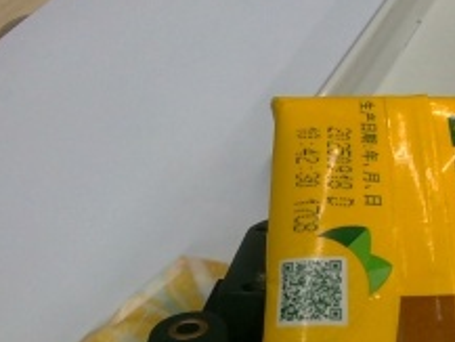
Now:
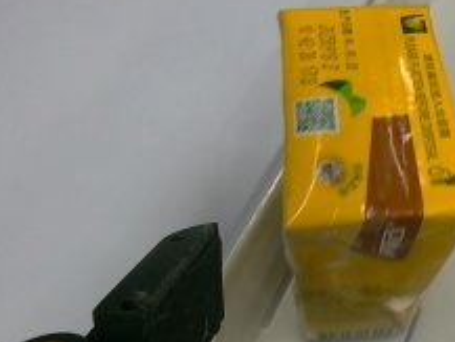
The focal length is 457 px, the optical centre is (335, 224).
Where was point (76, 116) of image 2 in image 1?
[194, 35]
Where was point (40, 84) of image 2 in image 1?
[168, 13]
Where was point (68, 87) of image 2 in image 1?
[188, 16]
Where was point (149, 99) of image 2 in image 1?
[246, 28]
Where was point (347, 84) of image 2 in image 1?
moved
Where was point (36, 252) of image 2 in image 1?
[172, 115]
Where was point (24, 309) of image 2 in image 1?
[167, 146]
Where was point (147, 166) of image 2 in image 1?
[245, 70]
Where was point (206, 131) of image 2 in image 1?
[286, 50]
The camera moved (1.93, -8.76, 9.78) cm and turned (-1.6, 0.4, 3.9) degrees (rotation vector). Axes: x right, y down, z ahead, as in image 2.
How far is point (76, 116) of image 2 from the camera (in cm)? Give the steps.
Same point in image 1: (194, 35)
Lens distortion: small
Corrected for the turn = (194, 35) rotated by (1.6, -0.4, -3.9) degrees = (176, 30)
Disparity in x = 176 - 76 = 100 px
Pixels from centre = 176 - 335 = -159 px
Depth = (focal length * move right - pixels from centre * move ahead) / disparity = (457 * 1.93 - (-159) * 9.78) / 100 = (882.01 - (-1555.02)) / 100 = 2437.03 / 100 = 24.4 cm
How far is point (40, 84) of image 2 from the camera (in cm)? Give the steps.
Same point in image 1: (168, 13)
Lens distortion: small
Corrected for the turn = (168, 13) rotated by (1.6, -0.4, -3.9) degrees = (148, 9)
Disparity in x = 148 - 40 = 108 px
Pixels from centre = 148 - 335 = -187 px
Depth = (focal length * move right - pixels from centre * move ahead) / disparity = (457 * 1.93 - (-187) * 9.78) / 108 = (882.01 - (-1828.86)) / 108 = 2710.87 / 108 = 25.1 cm
